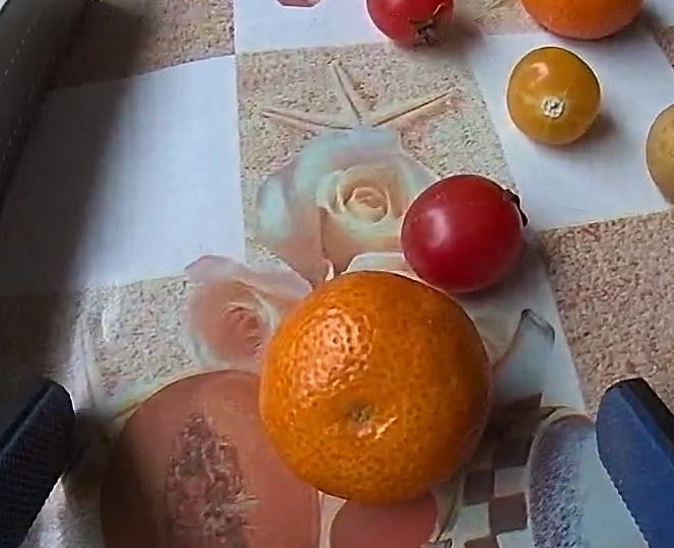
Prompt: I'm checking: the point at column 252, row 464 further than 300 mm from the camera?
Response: No.

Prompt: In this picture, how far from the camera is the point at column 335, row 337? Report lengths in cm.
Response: 9.5 cm.

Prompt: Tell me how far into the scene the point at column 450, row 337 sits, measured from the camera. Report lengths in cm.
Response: 9.6 cm.

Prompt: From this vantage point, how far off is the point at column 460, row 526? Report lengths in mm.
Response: 108 mm.

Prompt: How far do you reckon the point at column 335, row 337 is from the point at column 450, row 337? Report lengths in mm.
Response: 18 mm.

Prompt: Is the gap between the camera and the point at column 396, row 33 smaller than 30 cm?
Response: Yes.

